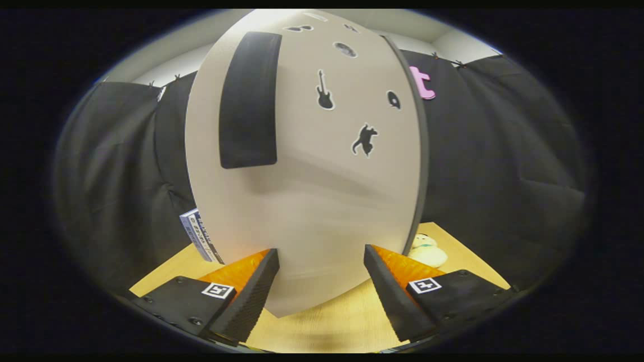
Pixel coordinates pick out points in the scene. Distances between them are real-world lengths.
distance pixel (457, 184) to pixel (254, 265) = 107.4 cm.
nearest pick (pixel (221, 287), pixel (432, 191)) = Pixel (221, 287).
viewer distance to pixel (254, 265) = 11.7 cm.
